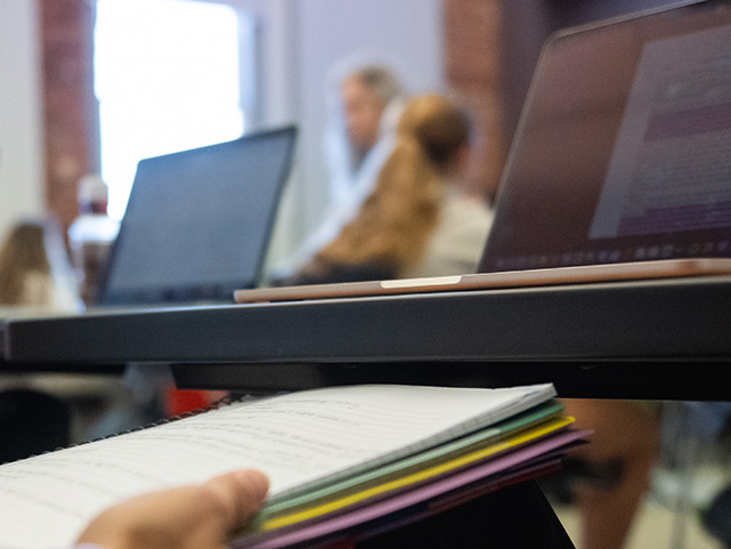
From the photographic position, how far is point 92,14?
427 cm

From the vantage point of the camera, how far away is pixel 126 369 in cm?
73

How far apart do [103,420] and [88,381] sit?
0.34 feet

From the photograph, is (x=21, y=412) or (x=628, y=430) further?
(x=628, y=430)

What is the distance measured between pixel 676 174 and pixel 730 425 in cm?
188

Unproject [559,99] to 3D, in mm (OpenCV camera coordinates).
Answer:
(172, -157, 868)

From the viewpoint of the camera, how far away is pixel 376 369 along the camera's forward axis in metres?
0.54

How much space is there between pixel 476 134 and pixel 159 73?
2.53m

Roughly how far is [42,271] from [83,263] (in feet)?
3.14

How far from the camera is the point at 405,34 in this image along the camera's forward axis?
5172mm

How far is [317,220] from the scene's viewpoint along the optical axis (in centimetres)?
511

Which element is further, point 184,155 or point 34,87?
point 34,87

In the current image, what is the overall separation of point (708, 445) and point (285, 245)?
247cm

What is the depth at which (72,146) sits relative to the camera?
4.17m

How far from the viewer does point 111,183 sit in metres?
4.36

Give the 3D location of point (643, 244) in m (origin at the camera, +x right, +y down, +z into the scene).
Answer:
(0.21, -0.02, 0.75)

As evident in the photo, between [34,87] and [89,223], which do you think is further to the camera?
[34,87]

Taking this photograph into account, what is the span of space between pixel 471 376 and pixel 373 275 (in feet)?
5.36

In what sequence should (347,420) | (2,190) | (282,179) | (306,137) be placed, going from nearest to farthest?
1. (347,420)
2. (282,179)
3. (2,190)
4. (306,137)

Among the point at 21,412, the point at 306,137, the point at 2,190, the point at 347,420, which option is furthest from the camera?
the point at 306,137

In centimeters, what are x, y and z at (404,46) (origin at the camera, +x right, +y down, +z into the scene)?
(21, -124, 517)

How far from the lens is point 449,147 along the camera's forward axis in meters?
2.38

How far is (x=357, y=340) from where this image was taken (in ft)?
1.60
